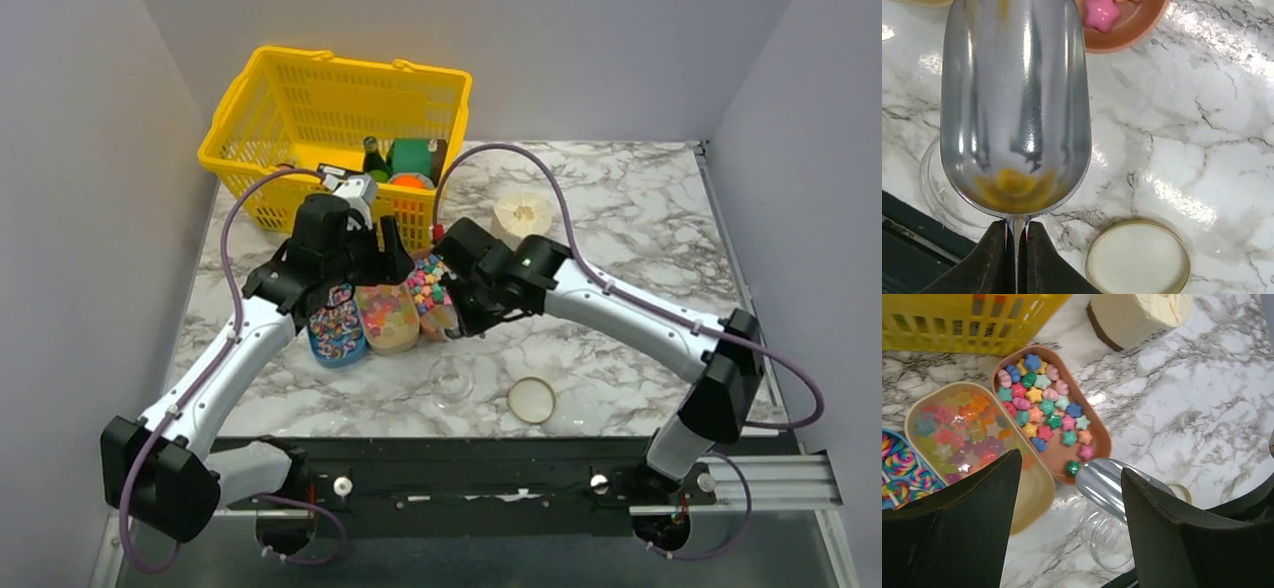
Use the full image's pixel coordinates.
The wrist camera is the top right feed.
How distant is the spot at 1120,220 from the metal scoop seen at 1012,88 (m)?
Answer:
~0.212 metres
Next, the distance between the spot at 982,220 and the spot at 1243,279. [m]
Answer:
The distance is about 0.226 metres.
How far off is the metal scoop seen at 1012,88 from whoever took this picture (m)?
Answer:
Its depth is about 0.132 metres.
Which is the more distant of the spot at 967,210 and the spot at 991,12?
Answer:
It's the spot at 967,210.
